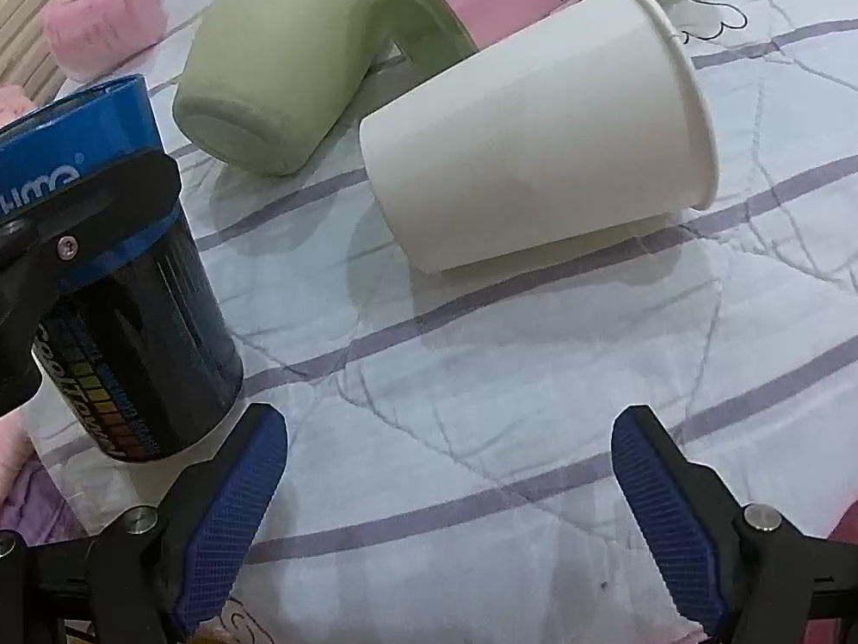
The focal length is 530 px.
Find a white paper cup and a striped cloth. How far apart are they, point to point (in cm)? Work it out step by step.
White paper cup: at (573, 127), depth ≈ 12.2 cm
Striped cloth: at (448, 562), depth ≈ 13.6 cm
Gap in the image plane ≈ 12.1 cm
Depth gap = 13.6 - 12.2 = 1.4 cm
Distance = sqrt(gap in the image plane^2 + depth gap^2) = sqrt(12.1^2 + 1.4^2) = 12.2 cm
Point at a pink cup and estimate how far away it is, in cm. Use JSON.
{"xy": [104, 22], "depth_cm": 25.3}
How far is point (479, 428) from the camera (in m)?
0.150
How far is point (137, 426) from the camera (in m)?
0.134
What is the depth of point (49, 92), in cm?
138.4
